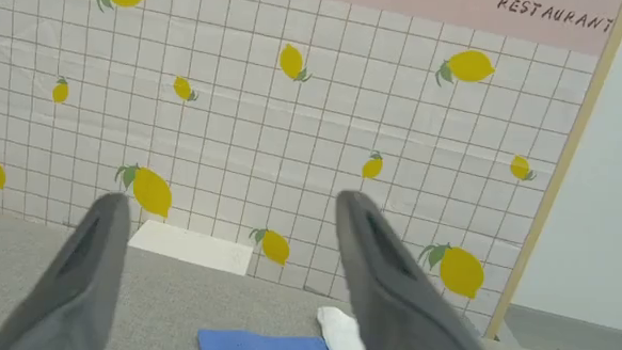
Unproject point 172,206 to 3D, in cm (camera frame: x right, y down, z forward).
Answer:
(-27.4, 6.1, 101.2)

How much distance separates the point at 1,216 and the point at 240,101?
0.592 metres

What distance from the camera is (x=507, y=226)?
99.9cm

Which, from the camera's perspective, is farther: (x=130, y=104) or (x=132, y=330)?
(x=130, y=104)

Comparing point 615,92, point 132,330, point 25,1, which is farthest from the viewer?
point 615,92

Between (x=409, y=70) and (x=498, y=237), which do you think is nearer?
(x=409, y=70)

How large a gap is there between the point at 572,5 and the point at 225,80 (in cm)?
56.0

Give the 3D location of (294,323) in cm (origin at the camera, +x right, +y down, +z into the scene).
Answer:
(-1.4, 12.5, 44.7)

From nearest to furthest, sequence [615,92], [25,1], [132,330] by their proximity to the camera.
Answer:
[132,330] → [25,1] → [615,92]

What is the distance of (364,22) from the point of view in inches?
35.29

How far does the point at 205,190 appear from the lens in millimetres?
998

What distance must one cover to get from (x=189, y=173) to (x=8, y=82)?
401 millimetres

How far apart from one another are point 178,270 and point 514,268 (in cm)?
72.9

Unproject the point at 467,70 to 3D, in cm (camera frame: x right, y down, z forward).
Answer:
(25.1, -17.2, 91.9)

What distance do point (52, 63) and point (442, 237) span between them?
79.1 cm

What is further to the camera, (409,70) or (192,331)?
(409,70)

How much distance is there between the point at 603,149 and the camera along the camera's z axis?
1.149m

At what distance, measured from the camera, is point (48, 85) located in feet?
3.075

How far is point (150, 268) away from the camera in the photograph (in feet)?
1.539

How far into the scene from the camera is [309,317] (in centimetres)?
46.6

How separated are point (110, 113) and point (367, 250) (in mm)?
933

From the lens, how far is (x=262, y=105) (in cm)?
94.3

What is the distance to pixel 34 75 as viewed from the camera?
36.65 inches
